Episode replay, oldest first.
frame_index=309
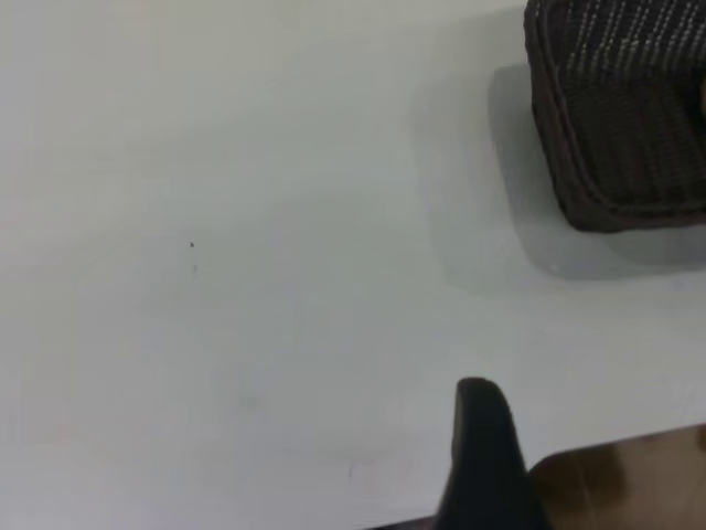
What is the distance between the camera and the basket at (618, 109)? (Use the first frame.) approx. 56.0 centimeters
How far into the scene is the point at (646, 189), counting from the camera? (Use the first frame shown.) approx. 53.3 centimeters
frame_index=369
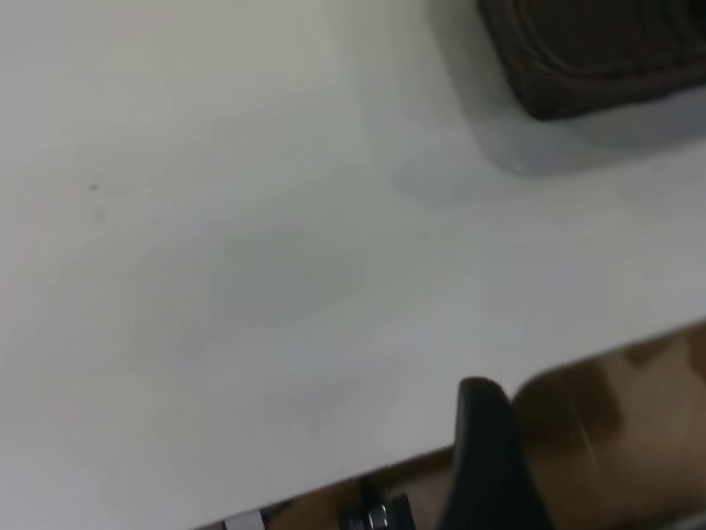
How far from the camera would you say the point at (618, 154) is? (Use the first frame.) approx. 54.5 centimeters
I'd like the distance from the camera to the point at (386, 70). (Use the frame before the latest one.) approx. 59.1 centimeters
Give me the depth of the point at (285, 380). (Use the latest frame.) approx. 41.2 centimeters
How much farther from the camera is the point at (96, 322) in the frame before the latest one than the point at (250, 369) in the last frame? 8.8 centimeters
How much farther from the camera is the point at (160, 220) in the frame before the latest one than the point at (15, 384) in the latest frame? 12.2 centimeters
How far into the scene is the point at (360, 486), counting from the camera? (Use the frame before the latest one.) approx. 45.8 centimeters
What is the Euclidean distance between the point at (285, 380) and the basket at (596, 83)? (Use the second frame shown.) approx. 24.5 centimeters
